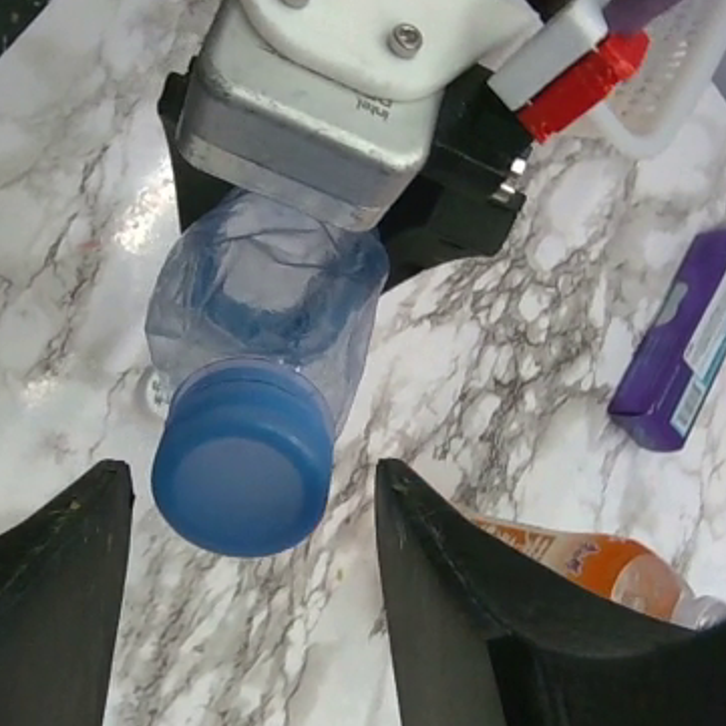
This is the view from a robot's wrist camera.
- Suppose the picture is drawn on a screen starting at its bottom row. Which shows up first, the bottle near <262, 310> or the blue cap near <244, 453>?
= the blue cap
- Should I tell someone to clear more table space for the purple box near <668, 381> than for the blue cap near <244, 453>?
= yes
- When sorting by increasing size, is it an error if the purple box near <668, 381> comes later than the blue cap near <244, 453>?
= no
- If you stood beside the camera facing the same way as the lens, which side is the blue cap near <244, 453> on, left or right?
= left
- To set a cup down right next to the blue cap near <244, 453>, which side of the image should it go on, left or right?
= left
